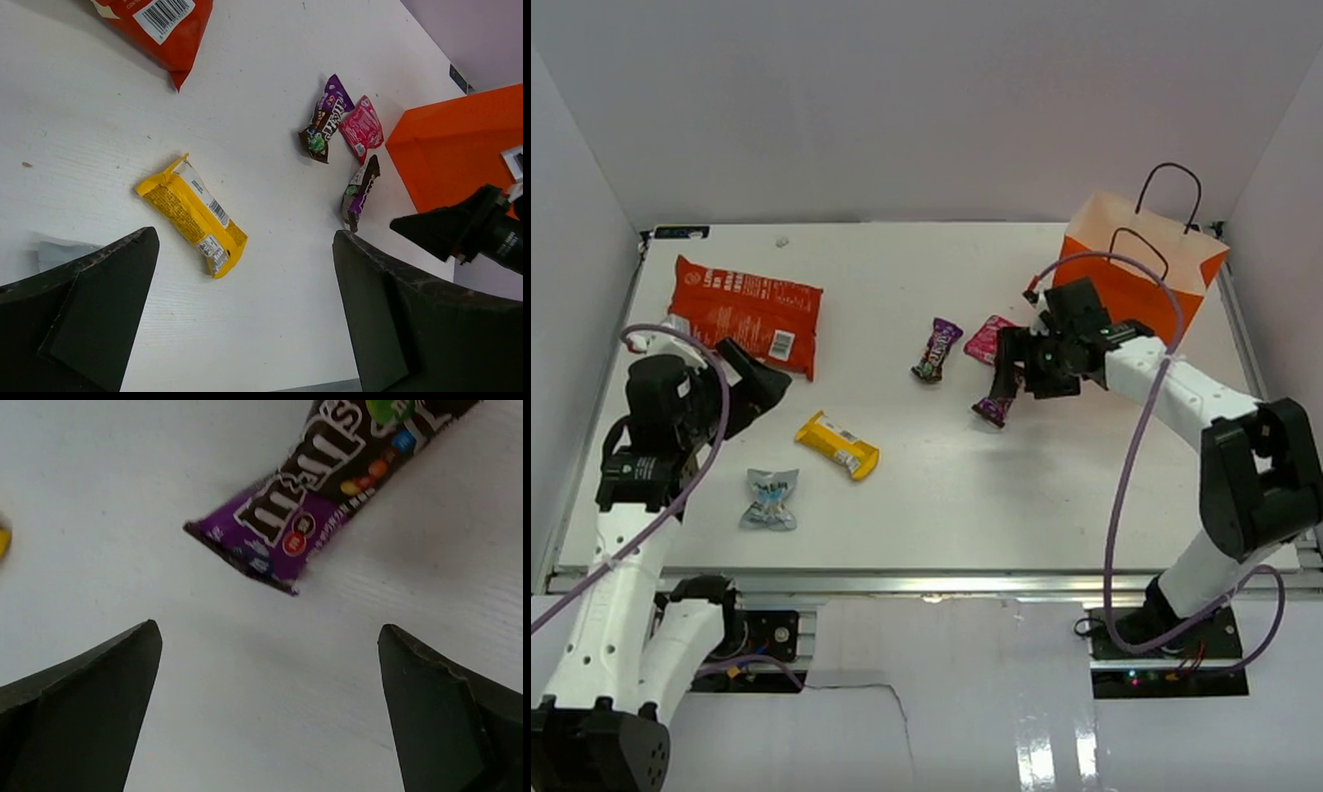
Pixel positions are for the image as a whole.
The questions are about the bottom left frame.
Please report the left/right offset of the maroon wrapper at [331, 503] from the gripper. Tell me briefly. Estimate: 2.5 cm right.
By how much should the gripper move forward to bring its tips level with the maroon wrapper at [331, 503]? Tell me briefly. Estimated 6.5 cm.
